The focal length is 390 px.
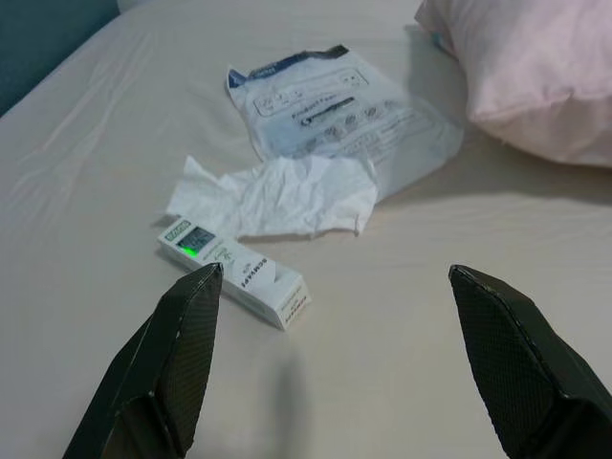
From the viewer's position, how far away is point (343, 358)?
0.847 ft

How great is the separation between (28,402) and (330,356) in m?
0.20

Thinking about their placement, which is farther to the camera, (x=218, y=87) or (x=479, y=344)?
(x=218, y=87)

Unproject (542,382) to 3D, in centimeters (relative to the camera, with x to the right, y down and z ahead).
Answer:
(4.1, 2.7, 6.8)

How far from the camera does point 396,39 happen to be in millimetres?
572

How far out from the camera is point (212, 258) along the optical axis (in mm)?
293

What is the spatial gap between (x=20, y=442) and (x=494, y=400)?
290 mm

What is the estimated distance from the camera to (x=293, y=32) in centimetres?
64.0

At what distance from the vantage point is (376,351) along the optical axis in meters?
0.26

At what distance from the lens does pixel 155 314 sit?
3.15 inches

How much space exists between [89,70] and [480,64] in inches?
23.32

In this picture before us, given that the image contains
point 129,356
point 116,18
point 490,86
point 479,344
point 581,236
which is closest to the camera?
point 129,356

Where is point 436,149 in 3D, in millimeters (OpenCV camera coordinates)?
(116, -69, 354)

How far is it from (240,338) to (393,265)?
0.12m

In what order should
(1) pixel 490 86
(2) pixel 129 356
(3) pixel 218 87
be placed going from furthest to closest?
(3) pixel 218 87, (1) pixel 490 86, (2) pixel 129 356

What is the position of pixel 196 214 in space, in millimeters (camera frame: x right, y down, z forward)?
(-101, -11, 361)

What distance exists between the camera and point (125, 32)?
717mm

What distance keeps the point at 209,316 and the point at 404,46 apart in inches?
21.79

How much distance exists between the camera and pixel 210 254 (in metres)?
0.30

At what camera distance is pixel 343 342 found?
0.869 ft

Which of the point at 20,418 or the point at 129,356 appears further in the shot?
the point at 20,418

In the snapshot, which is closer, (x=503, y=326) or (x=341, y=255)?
(x=503, y=326)
